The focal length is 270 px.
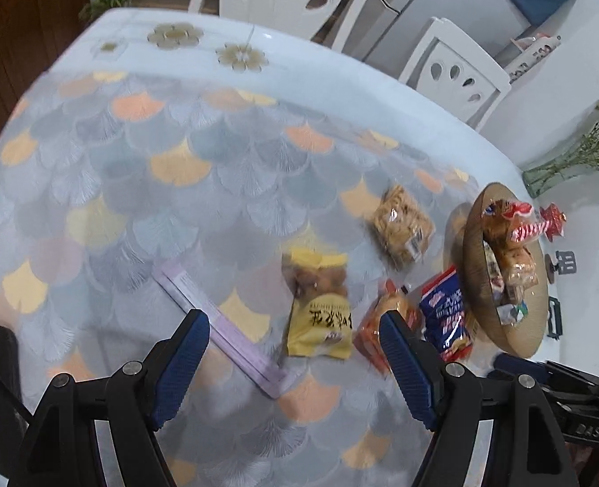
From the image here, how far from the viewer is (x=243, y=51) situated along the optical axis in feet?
1.037

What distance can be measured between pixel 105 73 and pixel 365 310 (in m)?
0.402

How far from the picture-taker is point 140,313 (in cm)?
17.3

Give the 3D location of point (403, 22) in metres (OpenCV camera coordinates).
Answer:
(0.400, -0.823, 0.716)

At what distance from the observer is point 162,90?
23.6 cm

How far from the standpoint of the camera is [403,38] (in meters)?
0.782

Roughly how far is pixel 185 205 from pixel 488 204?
382 mm

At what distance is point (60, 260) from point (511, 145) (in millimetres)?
1023

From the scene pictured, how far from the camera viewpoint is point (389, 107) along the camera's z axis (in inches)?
15.74

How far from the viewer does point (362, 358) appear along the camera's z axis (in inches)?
9.21

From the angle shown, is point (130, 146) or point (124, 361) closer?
point (124, 361)

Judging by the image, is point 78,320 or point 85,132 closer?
point 78,320

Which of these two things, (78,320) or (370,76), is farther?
(370,76)

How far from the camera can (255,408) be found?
0.605 feet

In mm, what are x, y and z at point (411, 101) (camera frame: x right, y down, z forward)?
(221, -276, 447)

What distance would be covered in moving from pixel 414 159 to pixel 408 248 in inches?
7.37

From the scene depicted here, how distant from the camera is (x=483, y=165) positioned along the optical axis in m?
0.499

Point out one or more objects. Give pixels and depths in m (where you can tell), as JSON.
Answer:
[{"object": "flat lilac strip", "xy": [224, 322], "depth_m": 0.197}, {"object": "tan woven tray", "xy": [477, 299], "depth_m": 0.274}, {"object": "clear cracker pack", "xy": [401, 224]}, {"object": "yellow packet", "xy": [319, 315], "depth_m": 0.200}, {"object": "orange-red packet", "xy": [373, 331], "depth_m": 0.230}, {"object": "glass vase", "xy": [561, 175]}]
